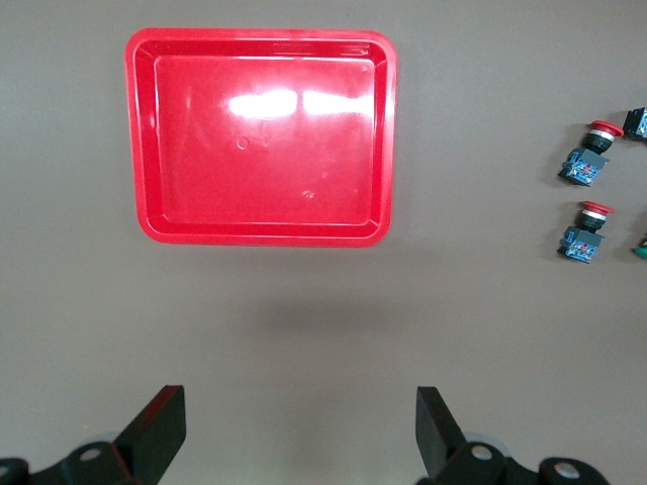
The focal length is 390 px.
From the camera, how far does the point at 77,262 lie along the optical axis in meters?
0.553

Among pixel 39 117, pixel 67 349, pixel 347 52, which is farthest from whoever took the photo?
pixel 67 349

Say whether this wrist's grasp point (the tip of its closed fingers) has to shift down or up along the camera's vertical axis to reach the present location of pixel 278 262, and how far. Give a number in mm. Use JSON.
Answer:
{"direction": "up", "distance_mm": 41}

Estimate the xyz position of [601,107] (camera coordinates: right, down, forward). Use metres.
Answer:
(0.355, -0.181, 0.503)

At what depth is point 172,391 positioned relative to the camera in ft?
0.468

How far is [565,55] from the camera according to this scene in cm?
49.0

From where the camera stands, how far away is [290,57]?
1.615 feet

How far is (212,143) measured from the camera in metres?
0.517

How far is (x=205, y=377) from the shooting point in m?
0.588

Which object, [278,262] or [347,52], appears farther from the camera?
[278,262]

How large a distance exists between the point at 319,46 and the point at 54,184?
1.316 ft

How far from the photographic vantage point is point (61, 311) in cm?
56.9

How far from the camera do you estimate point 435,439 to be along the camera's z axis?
12.4 cm

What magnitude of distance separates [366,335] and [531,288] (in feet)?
0.800

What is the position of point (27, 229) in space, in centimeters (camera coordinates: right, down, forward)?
(-41.9, -2.4, 54.4)

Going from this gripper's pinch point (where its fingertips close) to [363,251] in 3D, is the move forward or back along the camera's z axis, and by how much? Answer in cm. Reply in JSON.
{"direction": "forward", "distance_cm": 38.0}

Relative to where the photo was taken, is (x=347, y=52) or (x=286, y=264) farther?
(x=286, y=264)

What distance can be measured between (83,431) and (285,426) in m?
0.320

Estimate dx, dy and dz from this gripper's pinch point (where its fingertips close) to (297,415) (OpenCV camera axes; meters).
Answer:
(-0.034, 0.197, 0.435)

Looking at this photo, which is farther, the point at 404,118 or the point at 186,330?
the point at 186,330

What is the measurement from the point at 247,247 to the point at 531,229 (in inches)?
15.48

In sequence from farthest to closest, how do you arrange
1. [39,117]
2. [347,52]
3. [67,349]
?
[67,349] > [39,117] > [347,52]

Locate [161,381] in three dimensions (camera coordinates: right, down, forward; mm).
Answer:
(-251, 204, 591)

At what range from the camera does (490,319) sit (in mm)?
563

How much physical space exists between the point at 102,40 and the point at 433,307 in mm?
563

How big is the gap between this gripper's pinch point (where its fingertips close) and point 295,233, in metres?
0.367

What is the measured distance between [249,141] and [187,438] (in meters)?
0.464
